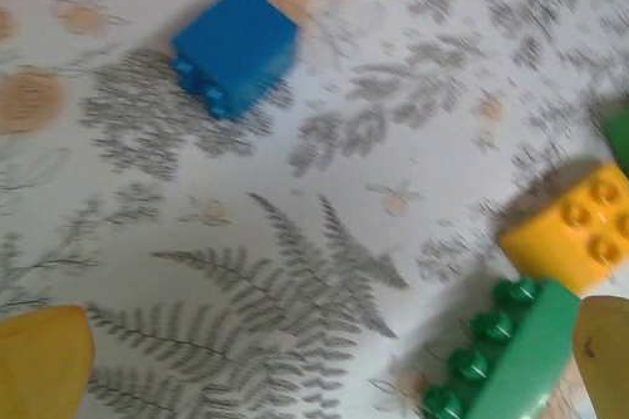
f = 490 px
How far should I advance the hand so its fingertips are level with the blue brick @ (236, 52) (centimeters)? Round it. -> Along the tool axis, the blue brick @ (236, 52) sits beyond the tool tip by 11 cm.
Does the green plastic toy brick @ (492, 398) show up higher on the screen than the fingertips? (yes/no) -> No.
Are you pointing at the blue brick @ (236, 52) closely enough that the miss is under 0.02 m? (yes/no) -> No.
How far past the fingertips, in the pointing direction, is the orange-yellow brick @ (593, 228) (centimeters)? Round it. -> Along the tool axis, the orange-yellow brick @ (593, 228) sits beyond the tool tip by 9 cm.
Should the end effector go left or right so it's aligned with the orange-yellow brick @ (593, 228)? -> With the gripper as reference, the orange-yellow brick @ (593, 228) sits to the right.
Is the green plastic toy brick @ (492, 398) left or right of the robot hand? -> With the gripper as reference, the green plastic toy brick @ (492, 398) sits to the right.
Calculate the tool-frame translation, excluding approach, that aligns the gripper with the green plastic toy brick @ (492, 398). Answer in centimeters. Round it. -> To center the green plastic toy brick @ (492, 398) on the tool axis, the gripper moves 5 cm to the right and 7 cm down.
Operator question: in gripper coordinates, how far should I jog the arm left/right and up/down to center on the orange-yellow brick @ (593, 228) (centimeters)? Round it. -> Aligning the claw with the orange-yellow brick @ (593, 228) in the end effector's frame takes 10 cm to the right and 4 cm down.
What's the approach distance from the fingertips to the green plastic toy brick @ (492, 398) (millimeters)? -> In the gripper's forward direction, the gap from the tips to the green plastic toy brick @ (492, 398) measures 35 mm.
